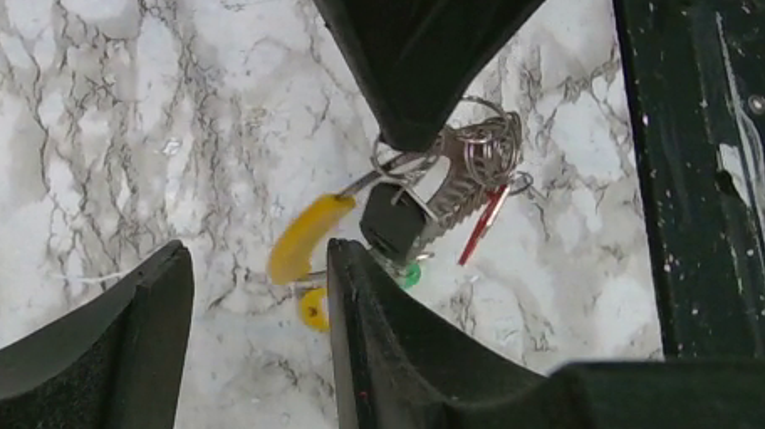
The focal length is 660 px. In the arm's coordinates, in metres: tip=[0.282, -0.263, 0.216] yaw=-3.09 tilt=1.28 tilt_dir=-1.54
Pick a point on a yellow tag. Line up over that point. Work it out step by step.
Yellow tag: at (291, 257)
Spot straight below the gripper: (250, 365)
Error right in the picture ~ 0.013 m
Error up in the picture ~ 0.023 m
Picture right, in the arm's axes = (cos(yaw), sin(yaw)) = (cos(-3.09), sin(-3.09)) = (-0.999, -0.052)
Picture up, in the arm's axes = (-sin(yaw), cos(yaw)) = (0.052, -0.999)
Move = error right * picture right + error up * picture up = 0.013 * (-0.999, -0.052) + 0.023 * (0.052, -0.999) = (-0.012, -0.024) m
New position = tip + move = (0.282, -0.263) + (-0.012, -0.024) = (0.270, -0.287) m
Length of the move = sqrt((-0.012)**2 + (-0.024)**2) = 0.027 m
Already lined up (within 0.02 m)? 0.027 >= 0.02, so no
